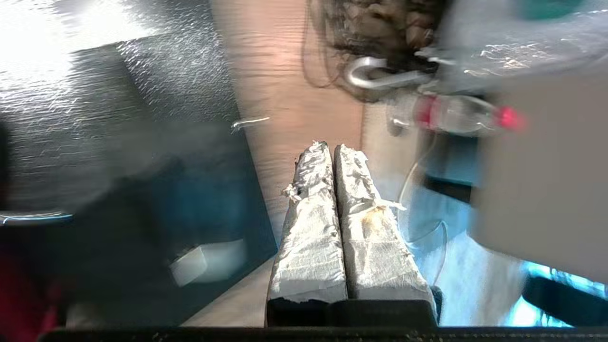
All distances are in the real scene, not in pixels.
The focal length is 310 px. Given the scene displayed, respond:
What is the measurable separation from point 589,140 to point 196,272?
63.6cm

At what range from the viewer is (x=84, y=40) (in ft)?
0.82

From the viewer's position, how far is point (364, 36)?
1.574 feet

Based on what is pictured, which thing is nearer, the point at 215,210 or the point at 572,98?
the point at 215,210

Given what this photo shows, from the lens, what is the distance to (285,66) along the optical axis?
400 millimetres

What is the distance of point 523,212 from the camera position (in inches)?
22.92

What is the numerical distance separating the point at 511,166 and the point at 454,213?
29.3 centimetres

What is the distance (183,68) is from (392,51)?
36.0cm

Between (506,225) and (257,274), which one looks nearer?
(257,274)

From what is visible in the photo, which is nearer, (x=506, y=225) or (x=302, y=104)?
(x=302, y=104)

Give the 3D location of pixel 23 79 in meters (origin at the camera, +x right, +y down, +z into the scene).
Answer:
(-0.220, -0.071, 0.234)

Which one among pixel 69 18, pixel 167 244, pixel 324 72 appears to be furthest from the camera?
pixel 324 72

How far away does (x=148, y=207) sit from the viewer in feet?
1.03

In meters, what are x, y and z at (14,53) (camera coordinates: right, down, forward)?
(-0.220, -0.087, 0.227)

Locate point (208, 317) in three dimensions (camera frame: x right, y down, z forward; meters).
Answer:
(-0.126, 0.191, 0.392)

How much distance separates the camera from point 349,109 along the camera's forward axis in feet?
1.64

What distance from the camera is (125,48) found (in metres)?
0.27

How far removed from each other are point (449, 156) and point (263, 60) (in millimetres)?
572

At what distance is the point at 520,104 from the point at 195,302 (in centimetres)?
61.7

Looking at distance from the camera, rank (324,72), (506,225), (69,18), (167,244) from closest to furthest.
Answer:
1. (69,18)
2. (167,244)
3. (324,72)
4. (506,225)

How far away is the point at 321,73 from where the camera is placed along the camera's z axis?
1.458ft

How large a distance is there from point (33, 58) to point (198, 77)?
13.3 cm

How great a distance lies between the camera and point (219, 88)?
0.34 metres
